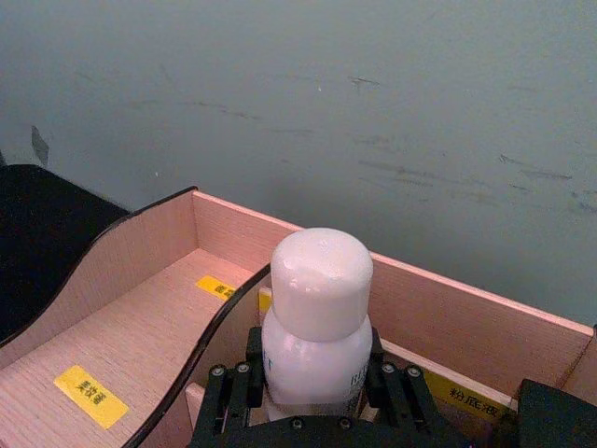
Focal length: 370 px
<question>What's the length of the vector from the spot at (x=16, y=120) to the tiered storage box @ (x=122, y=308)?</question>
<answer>63 cm</answer>
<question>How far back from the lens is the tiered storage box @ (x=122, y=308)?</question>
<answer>25 cm</answer>
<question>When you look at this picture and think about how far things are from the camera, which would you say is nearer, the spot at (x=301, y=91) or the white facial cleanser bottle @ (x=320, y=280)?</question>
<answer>the white facial cleanser bottle @ (x=320, y=280)</answer>
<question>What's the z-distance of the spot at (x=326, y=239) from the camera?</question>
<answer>12 cm</answer>
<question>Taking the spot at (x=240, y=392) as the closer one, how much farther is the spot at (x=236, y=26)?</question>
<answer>18 cm</answer>
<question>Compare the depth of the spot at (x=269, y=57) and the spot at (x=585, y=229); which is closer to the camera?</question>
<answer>the spot at (x=585, y=229)</answer>
